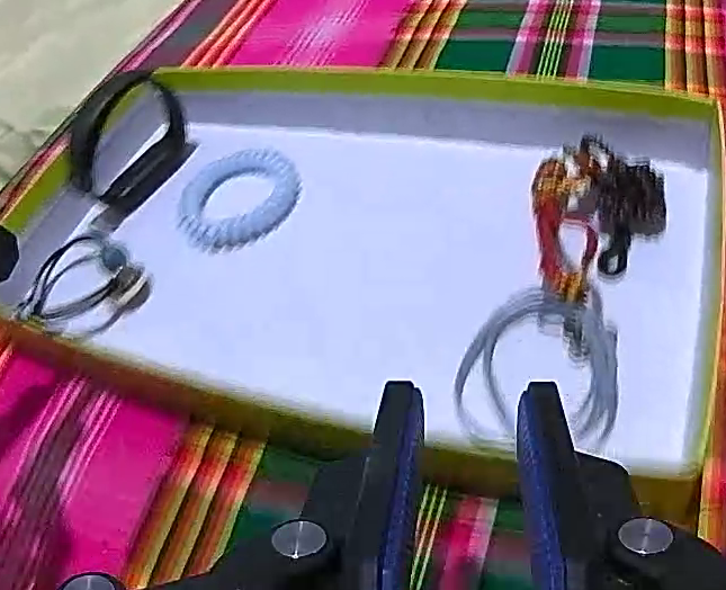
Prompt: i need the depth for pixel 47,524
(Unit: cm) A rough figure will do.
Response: 22 cm

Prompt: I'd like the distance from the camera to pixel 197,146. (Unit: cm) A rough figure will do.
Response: 33 cm

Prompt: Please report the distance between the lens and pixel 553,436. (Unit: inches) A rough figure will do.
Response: 4 in

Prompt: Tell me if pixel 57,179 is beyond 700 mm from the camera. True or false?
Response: False

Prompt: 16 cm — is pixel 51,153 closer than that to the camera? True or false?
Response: False

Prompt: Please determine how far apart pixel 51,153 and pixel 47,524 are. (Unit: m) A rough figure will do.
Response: 0.22 m

